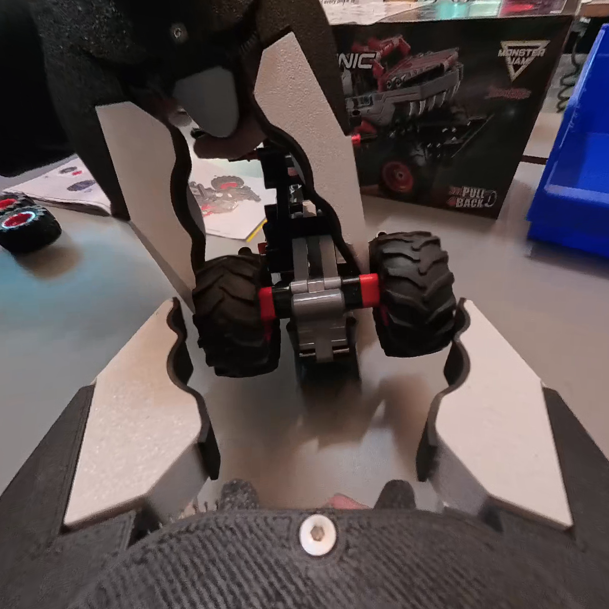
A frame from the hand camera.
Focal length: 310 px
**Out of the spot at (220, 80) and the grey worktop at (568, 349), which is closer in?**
the spot at (220, 80)

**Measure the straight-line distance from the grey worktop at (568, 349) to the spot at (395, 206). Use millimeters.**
203 mm

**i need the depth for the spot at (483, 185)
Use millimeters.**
277 mm

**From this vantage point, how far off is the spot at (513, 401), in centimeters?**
7.4 cm

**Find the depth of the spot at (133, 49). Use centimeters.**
11.7 cm

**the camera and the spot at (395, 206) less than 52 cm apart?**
yep

